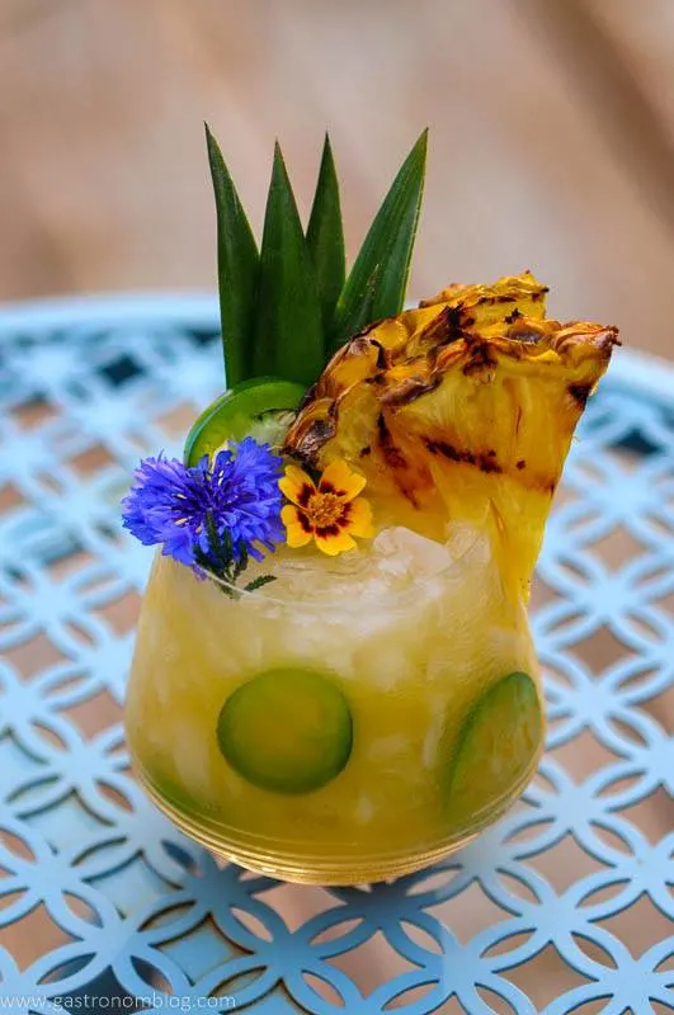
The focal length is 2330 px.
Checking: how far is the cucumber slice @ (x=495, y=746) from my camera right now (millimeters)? 513 millimeters
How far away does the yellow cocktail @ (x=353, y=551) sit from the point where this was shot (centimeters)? 49.8 centimeters
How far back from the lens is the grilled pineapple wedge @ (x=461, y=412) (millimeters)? 485 millimeters
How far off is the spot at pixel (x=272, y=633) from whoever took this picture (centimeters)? 49.5 centimeters
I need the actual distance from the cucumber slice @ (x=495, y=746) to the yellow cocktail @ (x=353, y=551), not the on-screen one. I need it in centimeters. 5.6 centimeters
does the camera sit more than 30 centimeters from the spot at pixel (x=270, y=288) yes
